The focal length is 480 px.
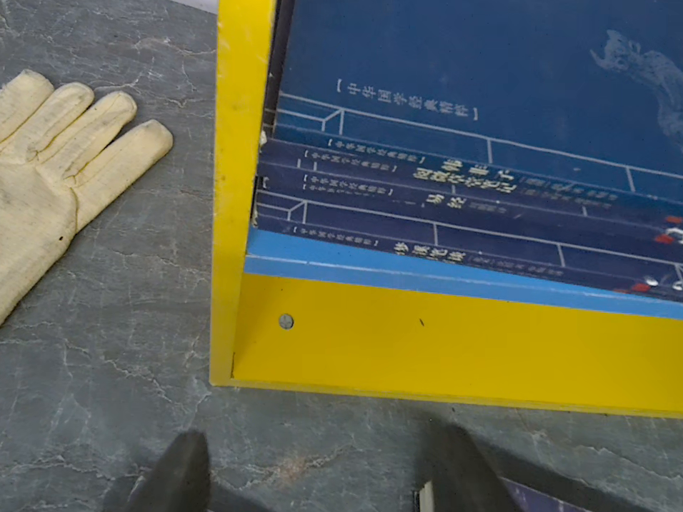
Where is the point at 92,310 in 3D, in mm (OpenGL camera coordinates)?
(-157, -31, -299)

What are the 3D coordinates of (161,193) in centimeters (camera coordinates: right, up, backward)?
(-13.6, 4.5, -35.1)

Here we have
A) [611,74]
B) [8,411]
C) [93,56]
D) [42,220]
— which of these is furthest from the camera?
[93,56]

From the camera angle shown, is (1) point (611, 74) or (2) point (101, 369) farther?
(2) point (101, 369)

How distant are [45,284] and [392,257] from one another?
23.5cm

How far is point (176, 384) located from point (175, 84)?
0.247 metres

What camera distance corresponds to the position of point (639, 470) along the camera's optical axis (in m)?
0.338

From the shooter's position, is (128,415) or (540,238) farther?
(128,415)

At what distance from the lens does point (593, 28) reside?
18.5 centimetres

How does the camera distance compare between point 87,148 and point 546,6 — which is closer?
point 546,6

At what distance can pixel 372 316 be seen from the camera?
1.083 feet

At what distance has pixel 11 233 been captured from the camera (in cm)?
29.8

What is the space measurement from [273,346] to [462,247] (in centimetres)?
16.0

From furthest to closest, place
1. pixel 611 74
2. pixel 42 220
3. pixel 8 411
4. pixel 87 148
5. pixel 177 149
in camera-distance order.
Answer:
pixel 177 149, pixel 87 148, pixel 42 220, pixel 8 411, pixel 611 74

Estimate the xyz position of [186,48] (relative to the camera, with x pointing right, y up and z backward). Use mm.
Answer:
(-149, 186, -431)

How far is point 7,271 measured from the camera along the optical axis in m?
0.286

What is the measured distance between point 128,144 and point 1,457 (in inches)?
7.94

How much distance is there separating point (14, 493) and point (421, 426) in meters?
0.224

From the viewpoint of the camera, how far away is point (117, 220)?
1.090 feet

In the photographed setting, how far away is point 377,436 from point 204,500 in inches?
8.65

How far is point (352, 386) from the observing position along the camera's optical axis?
0.307 m

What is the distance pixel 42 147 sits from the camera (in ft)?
1.092

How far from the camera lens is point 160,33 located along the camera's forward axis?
1.421ft
